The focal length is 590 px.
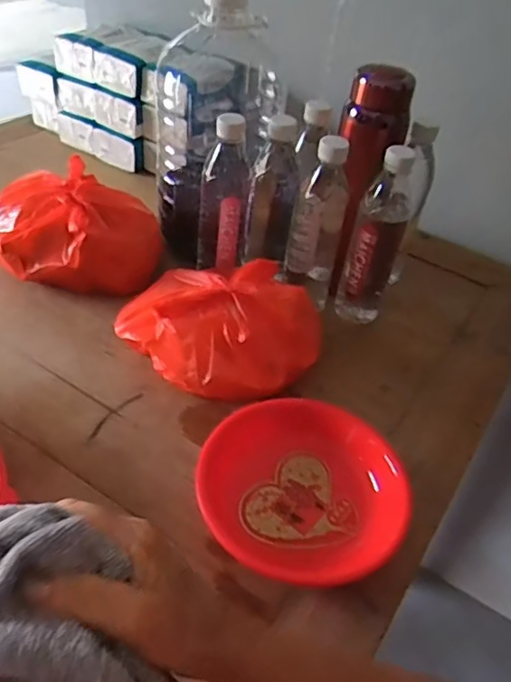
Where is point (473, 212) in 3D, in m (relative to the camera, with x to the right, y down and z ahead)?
(0.406, -0.240, 1.110)

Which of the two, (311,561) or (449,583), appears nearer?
(311,561)

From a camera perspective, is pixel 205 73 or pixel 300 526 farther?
pixel 205 73

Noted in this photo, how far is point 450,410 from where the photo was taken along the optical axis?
2.180ft

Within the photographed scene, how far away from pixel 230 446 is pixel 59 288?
0.331 m

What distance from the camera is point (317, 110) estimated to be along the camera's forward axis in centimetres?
70.2

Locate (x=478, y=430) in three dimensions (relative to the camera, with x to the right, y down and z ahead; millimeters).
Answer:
(245, 99, 648)

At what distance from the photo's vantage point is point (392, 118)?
65.2 cm

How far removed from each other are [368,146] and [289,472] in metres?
0.374

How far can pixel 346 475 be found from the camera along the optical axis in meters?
0.569

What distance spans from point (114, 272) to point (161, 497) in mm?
294

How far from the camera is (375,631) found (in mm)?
482

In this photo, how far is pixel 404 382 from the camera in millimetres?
678

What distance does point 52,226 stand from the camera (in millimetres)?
705

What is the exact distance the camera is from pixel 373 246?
67.7 centimetres

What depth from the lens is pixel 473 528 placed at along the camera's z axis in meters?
1.292

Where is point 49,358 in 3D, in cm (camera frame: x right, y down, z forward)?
(-23.3, 2.0, 66.2)

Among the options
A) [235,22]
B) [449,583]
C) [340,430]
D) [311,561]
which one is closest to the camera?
[311,561]

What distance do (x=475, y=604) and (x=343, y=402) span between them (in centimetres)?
98.4

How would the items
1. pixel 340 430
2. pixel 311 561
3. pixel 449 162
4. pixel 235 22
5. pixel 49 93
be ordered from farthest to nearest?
1. pixel 449 162
2. pixel 49 93
3. pixel 235 22
4. pixel 340 430
5. pixel 311 561

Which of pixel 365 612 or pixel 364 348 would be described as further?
pixel 364 348

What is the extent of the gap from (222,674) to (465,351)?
517 mm
